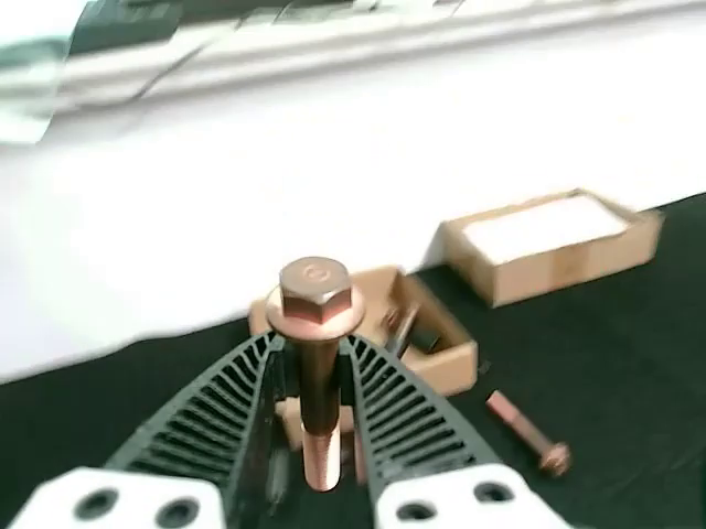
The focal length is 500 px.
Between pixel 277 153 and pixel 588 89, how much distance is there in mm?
312

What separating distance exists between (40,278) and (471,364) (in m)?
0.359

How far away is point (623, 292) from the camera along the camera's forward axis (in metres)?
0.454

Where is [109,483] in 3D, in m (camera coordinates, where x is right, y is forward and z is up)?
(-0.033, 0.071, -0.032)

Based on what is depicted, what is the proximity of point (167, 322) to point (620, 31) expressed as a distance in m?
0.509

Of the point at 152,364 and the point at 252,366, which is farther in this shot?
the point at 152,364

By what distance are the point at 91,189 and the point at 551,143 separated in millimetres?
433

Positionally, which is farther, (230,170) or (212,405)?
(230,170)

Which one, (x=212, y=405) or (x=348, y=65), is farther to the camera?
(x=348, y=65)

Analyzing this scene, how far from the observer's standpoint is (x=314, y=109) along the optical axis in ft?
1.401

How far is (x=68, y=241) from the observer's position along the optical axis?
0.421m

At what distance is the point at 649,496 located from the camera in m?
0.296

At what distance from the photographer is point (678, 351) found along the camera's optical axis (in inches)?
15.35

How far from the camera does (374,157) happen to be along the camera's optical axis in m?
0.463

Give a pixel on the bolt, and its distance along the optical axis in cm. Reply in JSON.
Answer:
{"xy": [318, 365], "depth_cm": 11.0}

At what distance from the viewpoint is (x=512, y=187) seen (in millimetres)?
525

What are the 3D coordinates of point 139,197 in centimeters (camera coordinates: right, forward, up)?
(-17.1, 42.3, 5.0)

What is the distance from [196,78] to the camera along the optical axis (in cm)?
39.0
